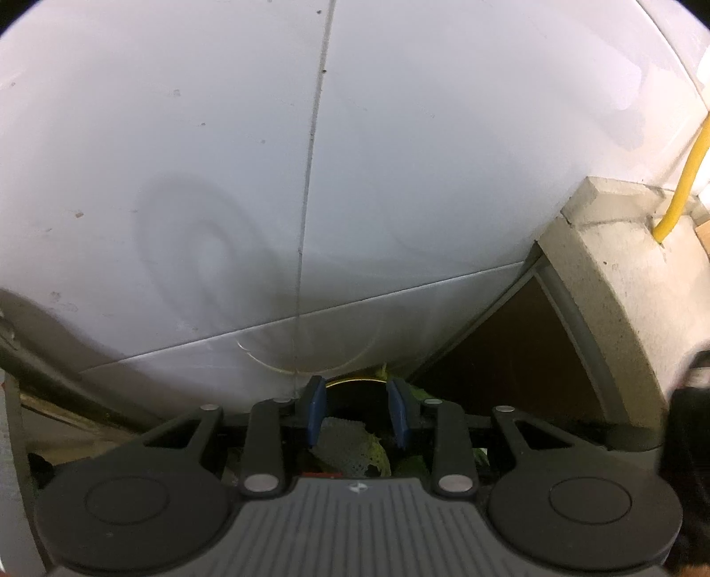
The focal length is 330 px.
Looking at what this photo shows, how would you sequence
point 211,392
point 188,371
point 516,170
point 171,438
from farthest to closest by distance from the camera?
point 211,392 → point 188,371 → point 516,170 → point 171,438

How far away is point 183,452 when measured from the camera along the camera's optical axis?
66 mm

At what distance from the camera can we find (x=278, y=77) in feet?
0.26

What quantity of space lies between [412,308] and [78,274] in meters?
0.24

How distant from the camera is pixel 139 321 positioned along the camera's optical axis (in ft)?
0.51

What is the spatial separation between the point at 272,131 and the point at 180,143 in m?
0.03

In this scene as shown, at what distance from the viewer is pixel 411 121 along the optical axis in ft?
0.36

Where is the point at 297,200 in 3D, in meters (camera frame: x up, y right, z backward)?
(0.044, -0.024, -0.129)

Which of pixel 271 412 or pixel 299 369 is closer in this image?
pixel 271 412

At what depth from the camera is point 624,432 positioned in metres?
0.14

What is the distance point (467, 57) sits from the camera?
8.8 centimetres

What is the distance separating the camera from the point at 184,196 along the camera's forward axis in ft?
0.34

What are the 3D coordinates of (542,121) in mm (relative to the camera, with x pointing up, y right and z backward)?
(93, 93, -127)

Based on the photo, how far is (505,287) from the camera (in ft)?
1.08

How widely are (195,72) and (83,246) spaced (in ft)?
0.27

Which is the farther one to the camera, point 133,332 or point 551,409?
point 551,409

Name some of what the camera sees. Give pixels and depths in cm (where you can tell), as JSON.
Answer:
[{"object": "brown panel", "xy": [510, 346], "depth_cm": 35.0}, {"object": "white tiled wall", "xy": [399, 178], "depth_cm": 13.8}, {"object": "yellow cable", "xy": [684, 191]}, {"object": "beige concrete ledge", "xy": [621, 274], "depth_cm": 20.3}]

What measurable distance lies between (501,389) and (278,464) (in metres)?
0.38
